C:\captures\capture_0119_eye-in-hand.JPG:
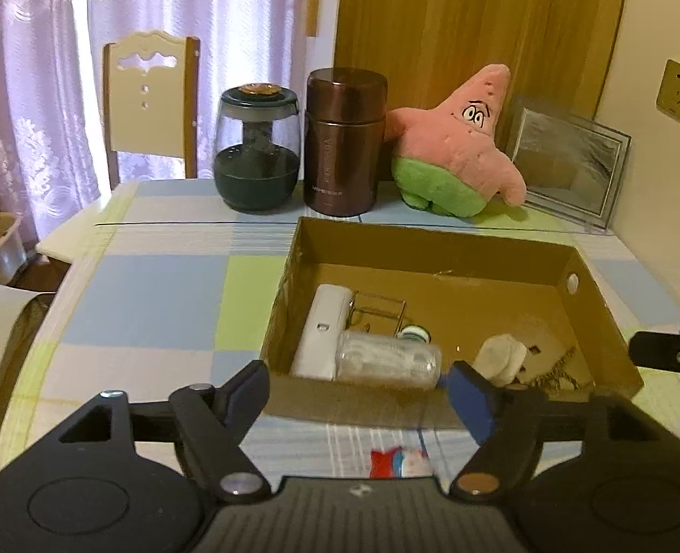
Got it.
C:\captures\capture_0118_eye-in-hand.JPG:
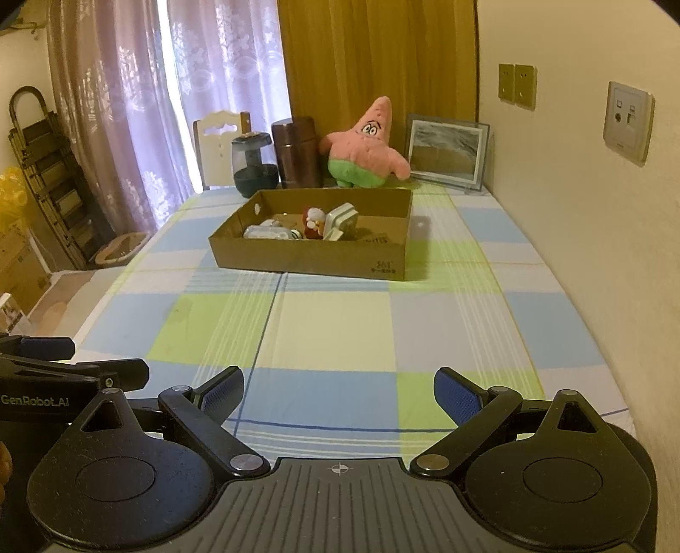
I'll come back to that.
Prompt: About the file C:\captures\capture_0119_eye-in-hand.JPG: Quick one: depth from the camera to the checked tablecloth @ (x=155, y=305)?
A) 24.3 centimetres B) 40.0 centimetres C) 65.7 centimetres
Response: B

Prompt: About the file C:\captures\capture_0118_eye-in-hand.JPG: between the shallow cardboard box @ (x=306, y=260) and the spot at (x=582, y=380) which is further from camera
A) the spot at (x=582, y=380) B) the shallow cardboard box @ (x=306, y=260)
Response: B

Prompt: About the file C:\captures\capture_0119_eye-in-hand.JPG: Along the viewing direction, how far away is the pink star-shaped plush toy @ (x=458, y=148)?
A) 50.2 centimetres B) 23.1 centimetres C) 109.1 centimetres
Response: A

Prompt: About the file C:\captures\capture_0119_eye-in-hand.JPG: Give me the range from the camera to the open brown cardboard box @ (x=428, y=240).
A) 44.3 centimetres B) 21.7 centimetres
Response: A

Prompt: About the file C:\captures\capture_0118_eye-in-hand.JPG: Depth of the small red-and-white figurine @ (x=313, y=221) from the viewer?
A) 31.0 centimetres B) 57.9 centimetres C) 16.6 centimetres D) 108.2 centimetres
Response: B

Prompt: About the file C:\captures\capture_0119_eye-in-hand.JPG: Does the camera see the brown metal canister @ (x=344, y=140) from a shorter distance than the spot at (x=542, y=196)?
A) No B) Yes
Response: B

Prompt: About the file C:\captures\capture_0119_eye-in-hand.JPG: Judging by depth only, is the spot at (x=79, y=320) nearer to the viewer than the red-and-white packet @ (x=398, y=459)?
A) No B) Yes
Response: A

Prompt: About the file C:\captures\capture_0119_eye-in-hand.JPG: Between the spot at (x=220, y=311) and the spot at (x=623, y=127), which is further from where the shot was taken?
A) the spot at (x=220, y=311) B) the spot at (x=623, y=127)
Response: B

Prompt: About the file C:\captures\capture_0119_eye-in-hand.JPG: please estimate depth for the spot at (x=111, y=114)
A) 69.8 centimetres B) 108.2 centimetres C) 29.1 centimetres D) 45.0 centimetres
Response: B

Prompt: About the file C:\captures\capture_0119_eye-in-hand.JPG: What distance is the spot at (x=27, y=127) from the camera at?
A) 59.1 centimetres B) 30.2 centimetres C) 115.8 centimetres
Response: C

